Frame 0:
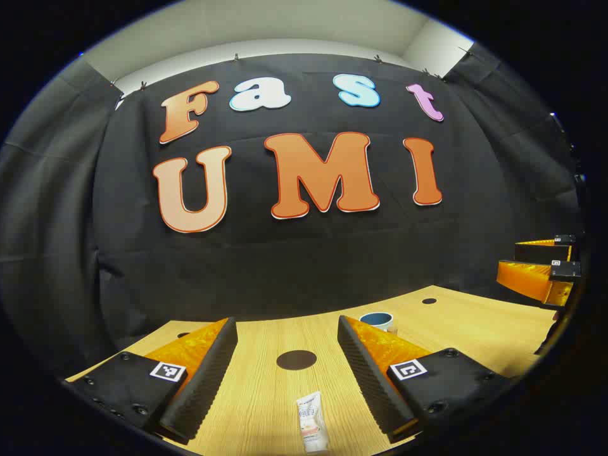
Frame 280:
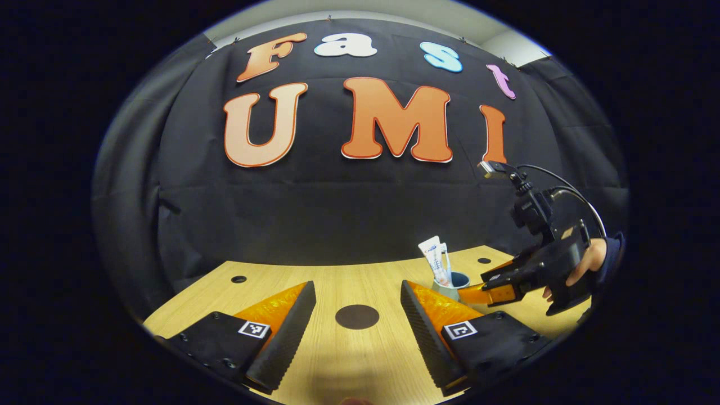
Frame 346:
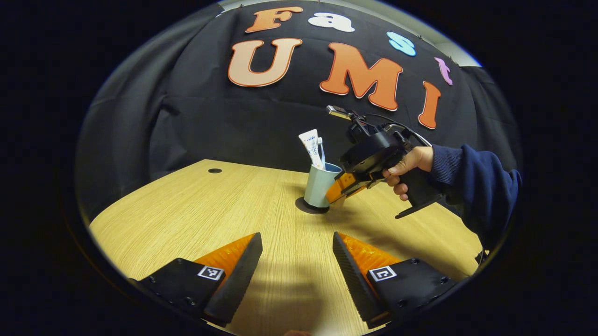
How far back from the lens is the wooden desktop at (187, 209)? 257 mm
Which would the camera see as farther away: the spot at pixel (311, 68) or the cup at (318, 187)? the spot at pixel (311, 68)
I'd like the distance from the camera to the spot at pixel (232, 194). 383 mm
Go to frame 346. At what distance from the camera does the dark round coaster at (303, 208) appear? 378 mm
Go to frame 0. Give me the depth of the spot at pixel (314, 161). 622 mm
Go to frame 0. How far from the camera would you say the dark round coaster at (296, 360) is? 372 mm
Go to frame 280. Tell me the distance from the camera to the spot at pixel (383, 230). 606 mm
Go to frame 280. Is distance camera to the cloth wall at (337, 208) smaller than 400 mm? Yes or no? no
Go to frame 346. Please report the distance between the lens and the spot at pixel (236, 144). 616 mm
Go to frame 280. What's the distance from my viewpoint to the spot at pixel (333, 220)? 565 mm
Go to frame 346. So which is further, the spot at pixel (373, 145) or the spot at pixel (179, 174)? the spot at pixel (179, 174)
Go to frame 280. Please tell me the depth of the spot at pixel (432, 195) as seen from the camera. 603 mm
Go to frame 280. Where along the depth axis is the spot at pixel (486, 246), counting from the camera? 713 mm
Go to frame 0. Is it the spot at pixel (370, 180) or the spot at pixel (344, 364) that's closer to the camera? the spot at pixel (344, 364)
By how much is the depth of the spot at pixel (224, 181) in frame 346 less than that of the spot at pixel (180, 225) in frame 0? 122 mm
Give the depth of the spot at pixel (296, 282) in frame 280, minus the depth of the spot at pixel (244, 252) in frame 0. -137 mm
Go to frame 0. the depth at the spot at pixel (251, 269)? 616 mm
